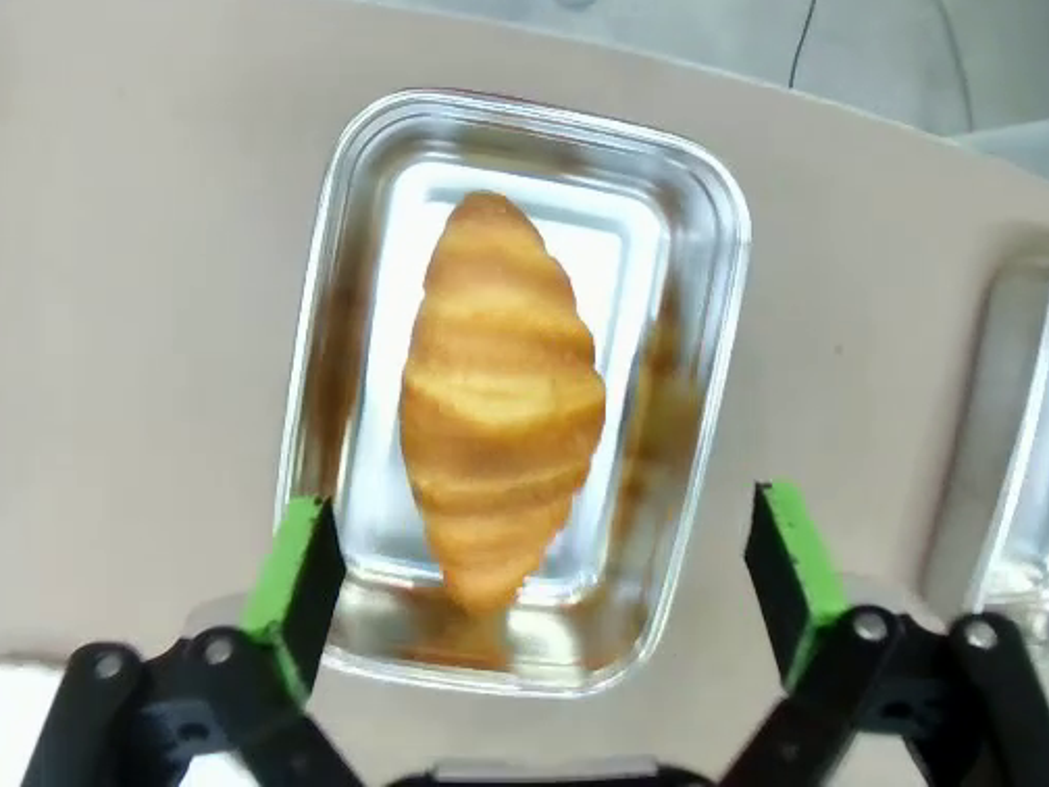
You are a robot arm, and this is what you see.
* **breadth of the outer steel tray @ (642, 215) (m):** 0.128
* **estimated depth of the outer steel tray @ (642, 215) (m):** 0.265
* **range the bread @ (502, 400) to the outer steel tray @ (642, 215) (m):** 0.088
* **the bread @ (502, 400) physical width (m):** 0.064
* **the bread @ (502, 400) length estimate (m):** 0.129
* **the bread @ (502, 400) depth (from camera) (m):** 0.225
